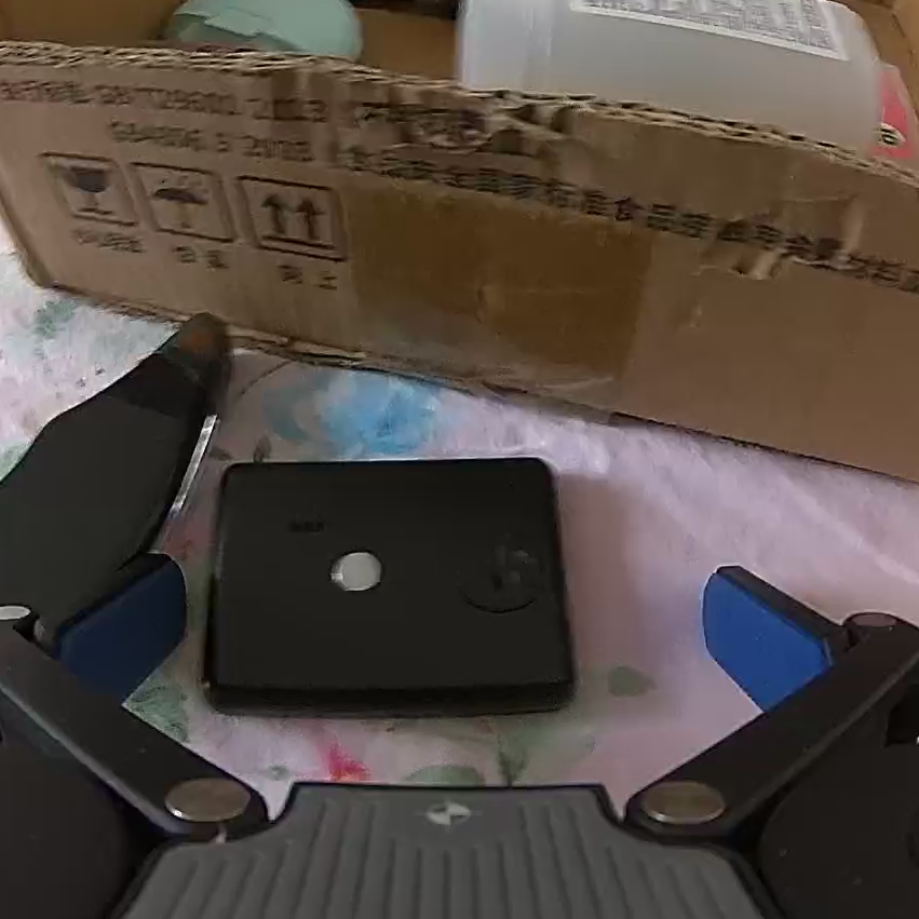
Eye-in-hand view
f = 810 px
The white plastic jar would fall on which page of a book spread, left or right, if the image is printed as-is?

Right

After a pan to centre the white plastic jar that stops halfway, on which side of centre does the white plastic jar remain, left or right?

Right

